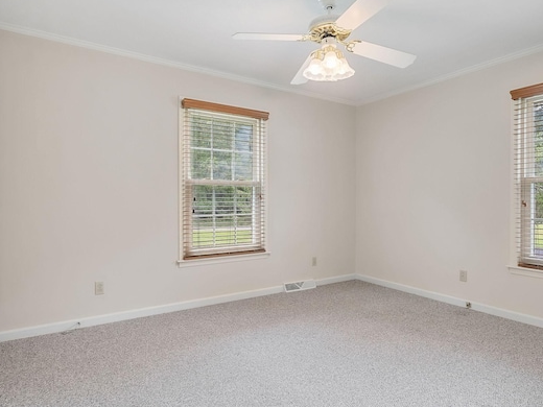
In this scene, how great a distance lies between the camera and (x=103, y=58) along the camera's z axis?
3103mm

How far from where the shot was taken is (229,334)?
2881mm

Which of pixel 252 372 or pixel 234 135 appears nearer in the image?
pixel 252 372

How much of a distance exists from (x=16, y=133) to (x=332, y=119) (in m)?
3.35

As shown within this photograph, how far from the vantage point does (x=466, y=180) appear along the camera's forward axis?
361 centimetres

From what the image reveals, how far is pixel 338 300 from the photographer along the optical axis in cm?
386

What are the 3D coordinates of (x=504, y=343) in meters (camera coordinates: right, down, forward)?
(1.76, 1.06, 2.70)

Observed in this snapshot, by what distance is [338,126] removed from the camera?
4.65m

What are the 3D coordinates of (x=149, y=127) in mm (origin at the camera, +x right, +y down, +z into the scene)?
(-1130, -704, 3325)

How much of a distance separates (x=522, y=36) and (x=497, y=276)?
2085 millimetres

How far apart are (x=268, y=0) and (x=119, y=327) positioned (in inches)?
109

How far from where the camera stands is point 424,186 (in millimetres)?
4012

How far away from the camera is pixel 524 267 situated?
3173 millimetres

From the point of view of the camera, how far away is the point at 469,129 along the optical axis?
11.7 ft

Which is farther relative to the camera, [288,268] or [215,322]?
[288,268]

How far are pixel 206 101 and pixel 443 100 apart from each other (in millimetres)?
2492

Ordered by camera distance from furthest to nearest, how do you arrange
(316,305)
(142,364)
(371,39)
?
(316,305) → (371,39) → (142,364)

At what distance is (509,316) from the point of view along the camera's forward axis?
3.26m

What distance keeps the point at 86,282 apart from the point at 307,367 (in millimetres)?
1981

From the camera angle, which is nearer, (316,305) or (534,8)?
(534,8)

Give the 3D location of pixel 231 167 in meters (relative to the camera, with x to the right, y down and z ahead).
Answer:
(-0.43, -0.39, 3.84)

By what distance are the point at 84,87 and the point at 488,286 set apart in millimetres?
4093

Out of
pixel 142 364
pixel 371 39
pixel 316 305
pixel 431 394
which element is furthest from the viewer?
pixel 316 305
